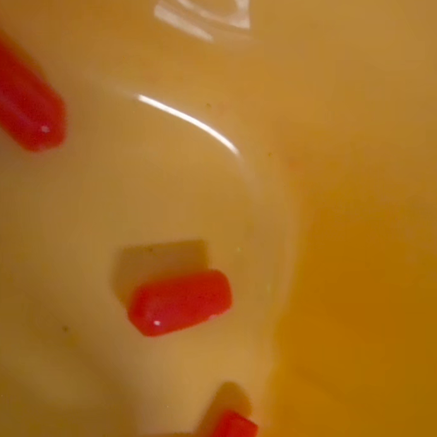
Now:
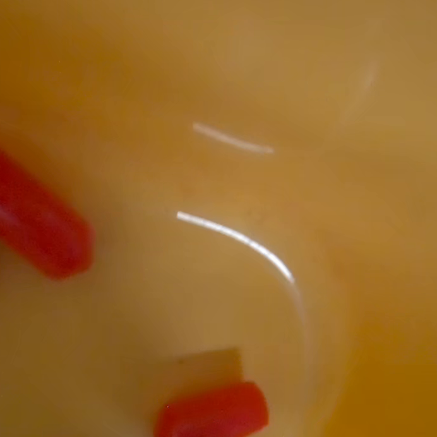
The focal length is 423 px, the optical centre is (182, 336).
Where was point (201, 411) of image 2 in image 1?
[171, 291]
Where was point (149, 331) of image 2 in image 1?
[121, 214]
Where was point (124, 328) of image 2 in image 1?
[98, 209]
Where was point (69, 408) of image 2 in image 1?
[47, 286]
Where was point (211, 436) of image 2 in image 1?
[182, 314]
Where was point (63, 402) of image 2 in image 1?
[42, 280]
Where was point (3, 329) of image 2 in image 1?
out of view
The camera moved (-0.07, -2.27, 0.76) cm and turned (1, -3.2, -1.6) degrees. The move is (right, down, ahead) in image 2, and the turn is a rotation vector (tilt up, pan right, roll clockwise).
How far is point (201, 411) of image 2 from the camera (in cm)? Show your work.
Match in image 1: (171, 291)
Lens distortion: small, but non-square pixels can throw off triangulation
Depth ≈ 8.9 cm
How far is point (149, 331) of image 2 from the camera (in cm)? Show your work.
Match in image 1: (121, 214)
Lens distortion: small, but non-square pixels can throw off triangulation
Depth ≈ 8.6 cm
